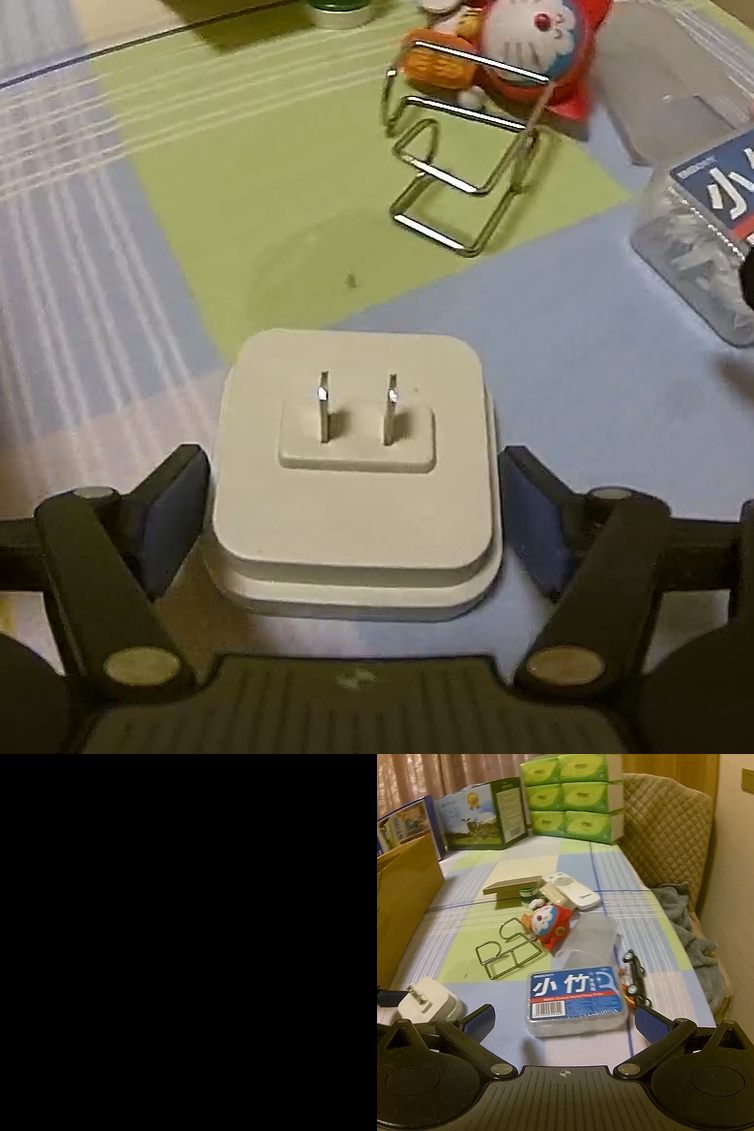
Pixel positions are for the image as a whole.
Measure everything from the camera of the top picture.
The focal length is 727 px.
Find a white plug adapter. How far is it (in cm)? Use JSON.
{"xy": [354, 474], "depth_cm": 13.3}
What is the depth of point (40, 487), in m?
0.162
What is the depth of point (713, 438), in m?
0.176
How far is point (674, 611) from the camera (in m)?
0.144
